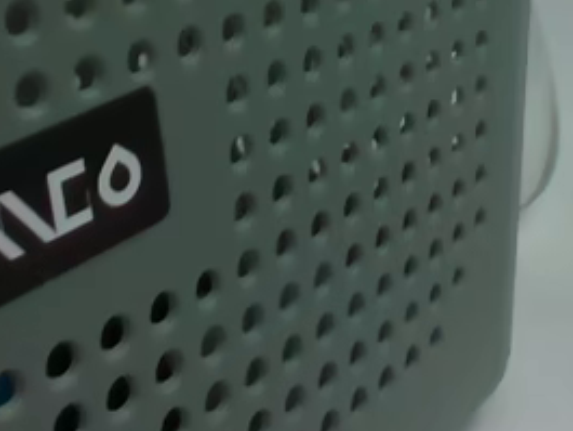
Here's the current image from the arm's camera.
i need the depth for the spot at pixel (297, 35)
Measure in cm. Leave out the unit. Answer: 22.1
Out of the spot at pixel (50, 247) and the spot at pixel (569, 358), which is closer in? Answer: spot at pixel (50, 247)
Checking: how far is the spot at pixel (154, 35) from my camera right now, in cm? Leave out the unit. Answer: 19.4
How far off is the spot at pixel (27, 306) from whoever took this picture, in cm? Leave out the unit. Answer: 18.6
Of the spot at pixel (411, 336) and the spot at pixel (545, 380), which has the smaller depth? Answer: spot at pixel (411, 336)
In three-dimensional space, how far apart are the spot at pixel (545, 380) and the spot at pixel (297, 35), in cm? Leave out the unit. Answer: 15.8
